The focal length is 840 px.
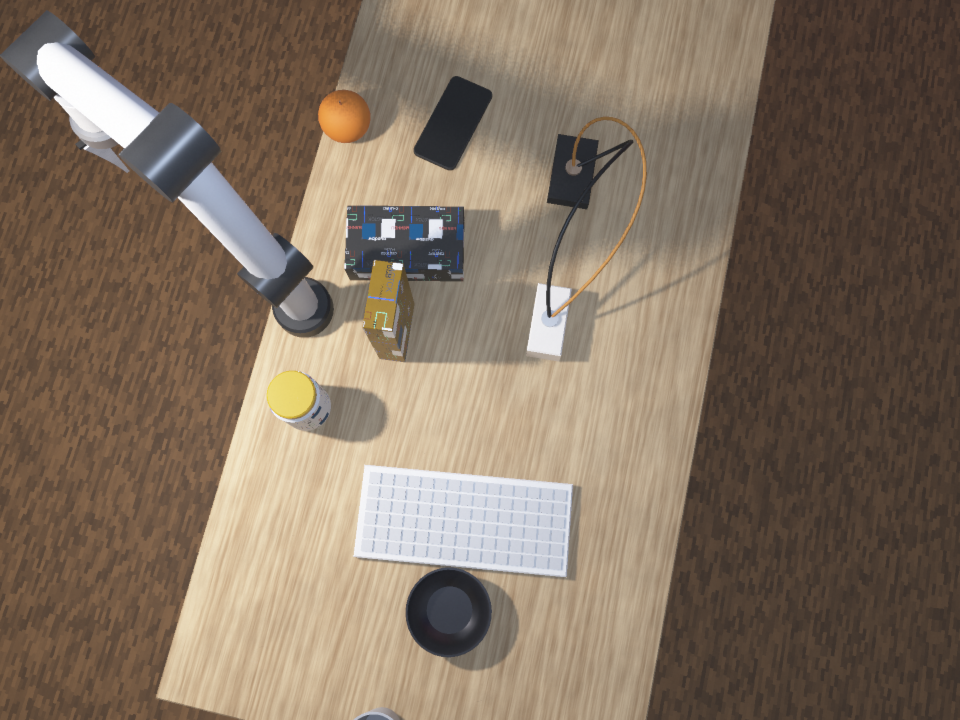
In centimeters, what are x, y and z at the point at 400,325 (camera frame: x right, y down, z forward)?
(-10.8, -4.7, 114.8)

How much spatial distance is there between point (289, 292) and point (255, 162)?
1.29m

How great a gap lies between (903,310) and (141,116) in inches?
76.56

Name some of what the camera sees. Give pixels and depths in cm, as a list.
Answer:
- keyboard (464, 520): 119.7 cm
- box (389, 311): 108.1 cm

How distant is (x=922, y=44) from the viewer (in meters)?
2.32

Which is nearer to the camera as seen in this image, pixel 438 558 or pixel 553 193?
pixel 438 558

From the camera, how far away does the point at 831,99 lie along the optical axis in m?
2.29

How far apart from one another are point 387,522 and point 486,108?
664mm

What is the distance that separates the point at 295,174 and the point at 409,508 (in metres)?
1.32

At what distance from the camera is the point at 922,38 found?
232.6 centimetres

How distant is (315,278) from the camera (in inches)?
50.72

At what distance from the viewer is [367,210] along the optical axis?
1252 millimetres

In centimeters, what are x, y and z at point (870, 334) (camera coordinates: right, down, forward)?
(99.4, -6.5, 214.8)

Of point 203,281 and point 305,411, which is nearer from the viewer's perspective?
point 305,411

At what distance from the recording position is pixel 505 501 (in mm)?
1200

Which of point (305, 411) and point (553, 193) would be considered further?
point (553, 193)

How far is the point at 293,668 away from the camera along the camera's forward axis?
1.17 metres

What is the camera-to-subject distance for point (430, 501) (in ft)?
3.94
